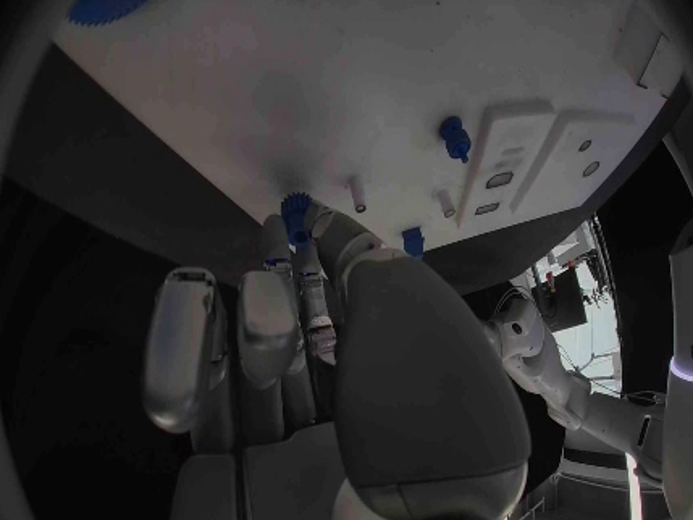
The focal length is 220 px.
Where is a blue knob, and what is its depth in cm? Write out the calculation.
Pixel: (456, 139)
Opposite edges: (446, 120), (466, 161)
Size in pixels = √((466 − 446)² + (161 − 120)²) = 46 px
Actual size ≈ 2.2 cm
Distance from the camera = focal length × actual size ÷ size in pixels = 220 × 2.2 ÷ 46 = 10.5 cm
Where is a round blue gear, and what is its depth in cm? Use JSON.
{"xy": [294, 204], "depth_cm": 12.6}
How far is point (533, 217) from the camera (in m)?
0.22
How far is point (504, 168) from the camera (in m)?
0.13
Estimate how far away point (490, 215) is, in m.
0.20
